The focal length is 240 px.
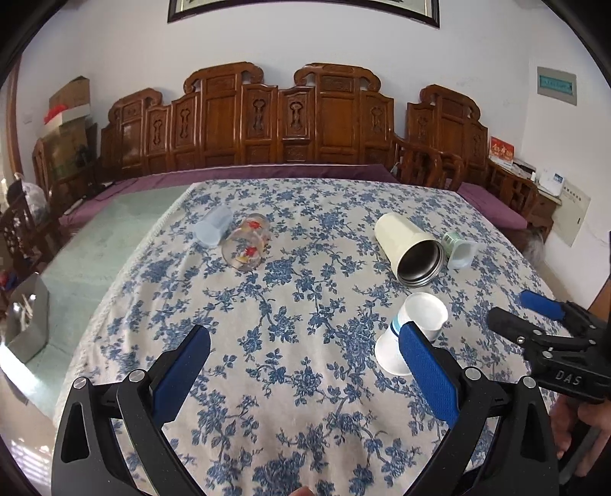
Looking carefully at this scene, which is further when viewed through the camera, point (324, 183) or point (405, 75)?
point (405, 75)

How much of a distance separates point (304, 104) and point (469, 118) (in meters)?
1.18

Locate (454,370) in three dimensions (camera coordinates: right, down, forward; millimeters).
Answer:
(58, 43, 69)

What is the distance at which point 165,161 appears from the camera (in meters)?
1.26

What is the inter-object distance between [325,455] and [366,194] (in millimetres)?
648

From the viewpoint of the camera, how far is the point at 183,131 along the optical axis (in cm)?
119.5

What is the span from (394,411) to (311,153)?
134.1 cm

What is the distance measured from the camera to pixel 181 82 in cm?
105.6

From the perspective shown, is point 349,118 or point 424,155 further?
point 349,118

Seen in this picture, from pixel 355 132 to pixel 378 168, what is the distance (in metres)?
0.26

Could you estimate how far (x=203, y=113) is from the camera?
1153mm

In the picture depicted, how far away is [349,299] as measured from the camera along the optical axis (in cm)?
34.1

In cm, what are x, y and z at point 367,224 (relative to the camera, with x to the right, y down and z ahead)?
(14.4, -8.1, 52.2)

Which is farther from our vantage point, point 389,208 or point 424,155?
point 424,155

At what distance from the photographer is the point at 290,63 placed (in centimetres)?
105.3

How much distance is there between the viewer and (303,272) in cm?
38.5

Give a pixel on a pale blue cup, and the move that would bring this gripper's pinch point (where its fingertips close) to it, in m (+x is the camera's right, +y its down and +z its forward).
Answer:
(212, 226), offset (-0.174, -0.096, 0.285)

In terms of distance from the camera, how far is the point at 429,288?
0.36 meters
